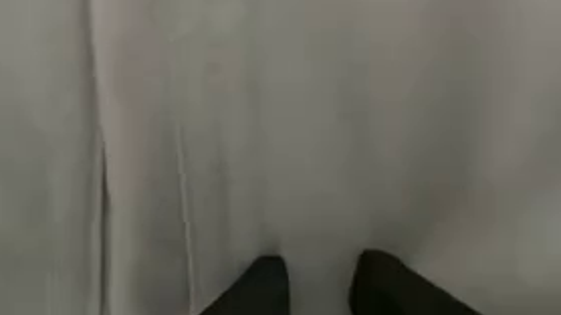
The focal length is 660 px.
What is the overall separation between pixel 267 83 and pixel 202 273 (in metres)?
0.032

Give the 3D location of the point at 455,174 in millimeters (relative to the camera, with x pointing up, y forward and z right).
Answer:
(-3, 103, 27)

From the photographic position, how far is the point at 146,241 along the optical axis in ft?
0.344

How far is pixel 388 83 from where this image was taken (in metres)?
0.101

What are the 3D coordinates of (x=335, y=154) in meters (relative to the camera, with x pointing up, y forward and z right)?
(0.000, 0.103, 0.008)

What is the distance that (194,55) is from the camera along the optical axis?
10.1cm

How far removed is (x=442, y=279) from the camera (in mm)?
106

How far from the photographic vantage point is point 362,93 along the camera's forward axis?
101 millimetres

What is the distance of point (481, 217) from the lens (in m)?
0.104

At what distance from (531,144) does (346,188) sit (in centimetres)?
2.9

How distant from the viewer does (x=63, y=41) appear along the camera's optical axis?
0.331 feet

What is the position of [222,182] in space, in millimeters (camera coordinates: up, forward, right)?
(-4, 104, -9)

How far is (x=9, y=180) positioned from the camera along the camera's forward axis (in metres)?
0.103

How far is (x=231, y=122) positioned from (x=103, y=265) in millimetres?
32

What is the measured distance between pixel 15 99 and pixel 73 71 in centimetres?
1.1

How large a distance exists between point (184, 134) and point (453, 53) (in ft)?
0.140

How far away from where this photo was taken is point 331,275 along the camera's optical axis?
0.349 ft
